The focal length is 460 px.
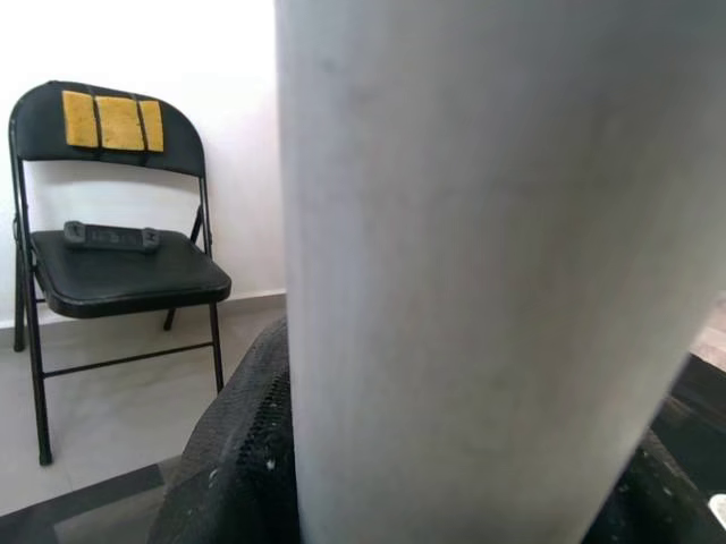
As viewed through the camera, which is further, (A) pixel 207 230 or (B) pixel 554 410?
(A) pixel 207 230

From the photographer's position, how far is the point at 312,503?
62 mm

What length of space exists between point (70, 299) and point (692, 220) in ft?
3.206

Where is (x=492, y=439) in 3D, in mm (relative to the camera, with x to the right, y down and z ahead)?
(16, 22, 58)

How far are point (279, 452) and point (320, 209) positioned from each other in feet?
0.110

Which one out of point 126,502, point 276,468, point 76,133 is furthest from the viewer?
point 76,133

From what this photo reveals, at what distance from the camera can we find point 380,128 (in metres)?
0.046

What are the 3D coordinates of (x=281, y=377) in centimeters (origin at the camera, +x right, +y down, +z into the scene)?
(-1.2, 1.6, 6.6)

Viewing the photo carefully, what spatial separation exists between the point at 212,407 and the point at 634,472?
0.201ft

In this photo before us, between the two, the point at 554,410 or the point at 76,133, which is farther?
the point at 76,133

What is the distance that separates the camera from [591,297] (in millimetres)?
49

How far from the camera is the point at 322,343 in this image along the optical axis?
0.059 metres

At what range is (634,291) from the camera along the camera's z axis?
4.9 centimetres

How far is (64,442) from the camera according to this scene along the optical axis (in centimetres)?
96.1

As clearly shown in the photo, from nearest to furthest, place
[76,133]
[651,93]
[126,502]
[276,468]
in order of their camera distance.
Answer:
[651,93] → [276,468] → [126,502] → [76,133]

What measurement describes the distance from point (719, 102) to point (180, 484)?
0.237 feet

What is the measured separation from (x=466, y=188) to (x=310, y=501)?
0.151 ft

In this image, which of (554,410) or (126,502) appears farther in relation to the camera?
(126,502)

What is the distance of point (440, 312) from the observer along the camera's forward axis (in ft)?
0.169

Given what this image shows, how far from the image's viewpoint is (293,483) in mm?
63

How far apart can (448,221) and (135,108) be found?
1166 mm

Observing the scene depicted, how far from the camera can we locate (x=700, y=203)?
1.80 inches

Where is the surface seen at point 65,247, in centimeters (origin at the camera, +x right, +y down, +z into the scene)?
(-63.5, -4.2, 97.7)
